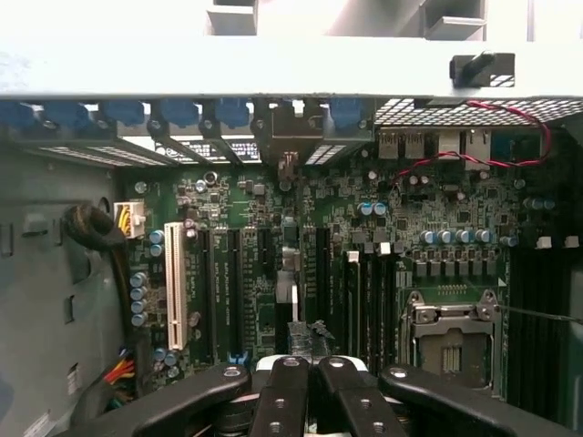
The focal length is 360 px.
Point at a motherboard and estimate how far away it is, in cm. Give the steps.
Position in the image: (392, 249)
Edge pixels: (130, 254), (509, 266)
Apparent size = √((509 - 130)² + (266 - 254)²) = 379 px
Real size ≈ 27.3 cm
Depth = focal length × real size / apparent size = 360 × 27.3 / 379 = 25.9 cm
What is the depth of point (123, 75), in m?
0.099
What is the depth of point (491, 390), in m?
0.265
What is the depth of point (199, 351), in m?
0.255
